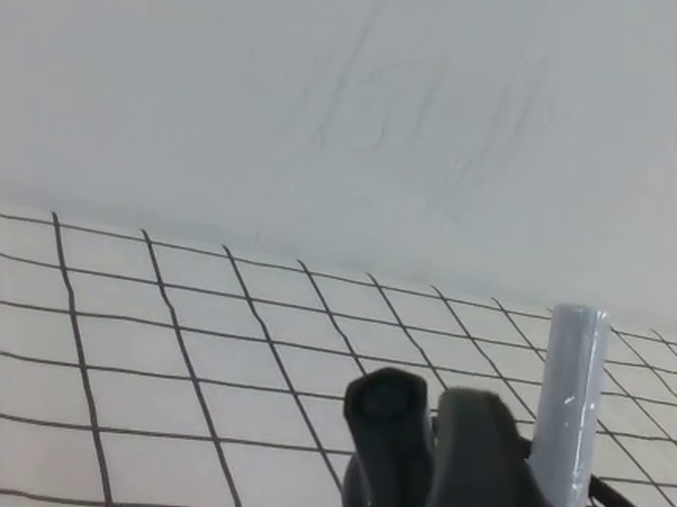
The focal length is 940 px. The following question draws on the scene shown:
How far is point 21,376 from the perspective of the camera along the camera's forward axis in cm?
37.4

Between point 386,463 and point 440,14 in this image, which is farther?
point 440,14

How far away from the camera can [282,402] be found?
42.7 cm

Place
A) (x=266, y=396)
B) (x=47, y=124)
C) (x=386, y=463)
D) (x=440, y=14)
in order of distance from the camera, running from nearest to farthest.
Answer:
1. (x=386, y=463)
2. (x=266, y=396)
3. (x=47, y=124)
4. (x=440, y=14)

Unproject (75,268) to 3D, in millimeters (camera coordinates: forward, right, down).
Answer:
(469, -131, 7)

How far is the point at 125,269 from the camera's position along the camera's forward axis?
1.593ft

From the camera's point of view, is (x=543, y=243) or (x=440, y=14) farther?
(x=543, y=243)

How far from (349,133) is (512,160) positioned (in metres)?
0.112

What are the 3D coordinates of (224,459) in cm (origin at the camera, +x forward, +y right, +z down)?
(37.5, -4.5, 8.2)

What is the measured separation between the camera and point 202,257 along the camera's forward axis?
1.743ft

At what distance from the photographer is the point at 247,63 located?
0.494 m

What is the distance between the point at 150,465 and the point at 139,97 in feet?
0.681

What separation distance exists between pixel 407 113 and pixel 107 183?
17.3 cm

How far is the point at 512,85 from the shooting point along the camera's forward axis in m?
0.558

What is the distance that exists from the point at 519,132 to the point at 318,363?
204 mm

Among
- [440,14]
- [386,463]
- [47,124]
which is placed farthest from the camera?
[440,14]

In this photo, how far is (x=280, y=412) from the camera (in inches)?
16.54

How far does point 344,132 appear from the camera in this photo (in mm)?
536

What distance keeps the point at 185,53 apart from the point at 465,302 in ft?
0.815

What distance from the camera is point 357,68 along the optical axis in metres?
0.518

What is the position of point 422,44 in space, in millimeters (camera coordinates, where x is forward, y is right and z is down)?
(525, 46, -115)

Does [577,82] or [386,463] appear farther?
[577,82]

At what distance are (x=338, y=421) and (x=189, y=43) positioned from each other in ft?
0.668
